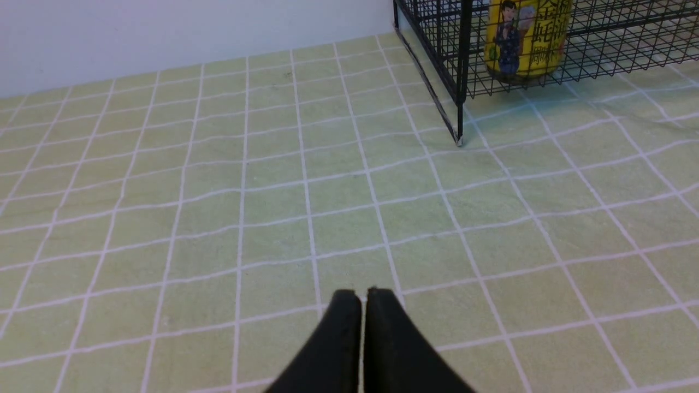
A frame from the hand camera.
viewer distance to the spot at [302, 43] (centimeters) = 56
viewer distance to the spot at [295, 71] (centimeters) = 53
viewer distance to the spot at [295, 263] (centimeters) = 33
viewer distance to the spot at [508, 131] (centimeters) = 41
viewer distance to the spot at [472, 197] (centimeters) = 36
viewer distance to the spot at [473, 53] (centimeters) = 51
